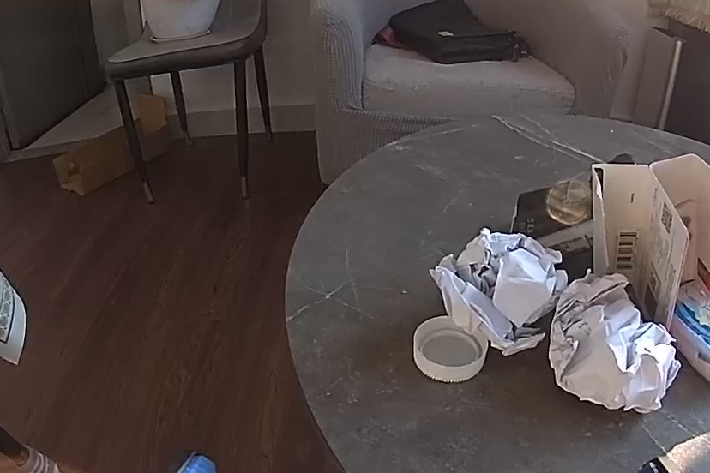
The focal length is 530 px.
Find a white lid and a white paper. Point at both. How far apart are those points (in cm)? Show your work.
White lid: at (450, 355), depth ≈ 22.4 cm
White paper: at (612, 358), depth ≈ 18.6 cm
Offset in the image plane ≈ 5.8 cm
Depth offset = 22.4 − 18.6 = 3.8 cm
Straight-line distance = √(offset in the image plane² + depth offset²) = √(5.8² + 3.8²) = 6.9 cm
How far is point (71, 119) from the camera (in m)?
1.98
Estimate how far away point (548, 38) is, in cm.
117.0
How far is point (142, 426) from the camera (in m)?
0.79
